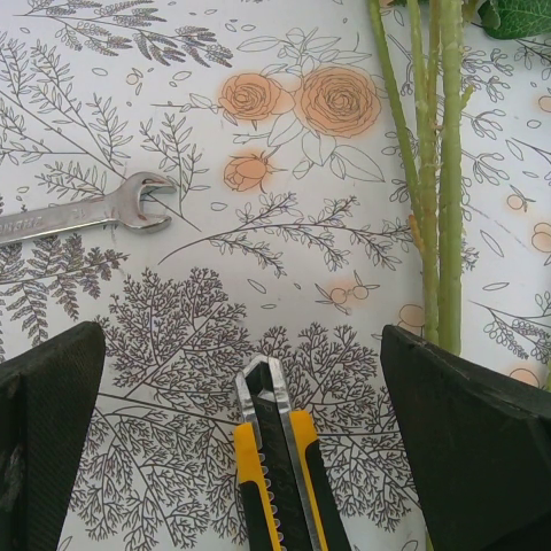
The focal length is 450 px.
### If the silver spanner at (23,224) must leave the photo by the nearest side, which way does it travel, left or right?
left

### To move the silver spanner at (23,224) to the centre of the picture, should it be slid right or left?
right

